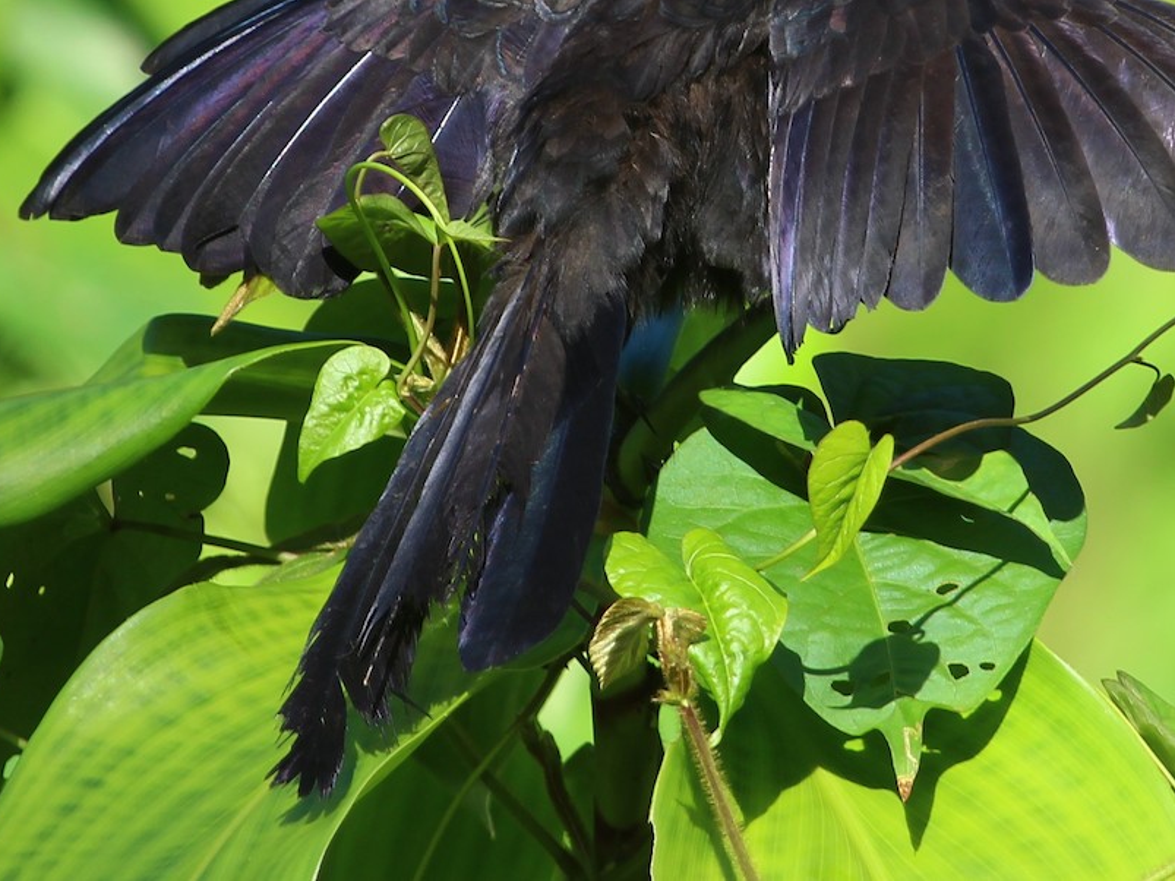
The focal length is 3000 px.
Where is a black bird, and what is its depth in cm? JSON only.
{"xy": [697, 133], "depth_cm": 92.3}
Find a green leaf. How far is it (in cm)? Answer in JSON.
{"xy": [877, 591], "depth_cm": 74.7}
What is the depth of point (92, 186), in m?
0.931
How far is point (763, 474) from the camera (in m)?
0.767
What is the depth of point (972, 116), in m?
0.845
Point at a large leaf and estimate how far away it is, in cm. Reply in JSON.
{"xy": [85, 583], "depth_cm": 83.5}
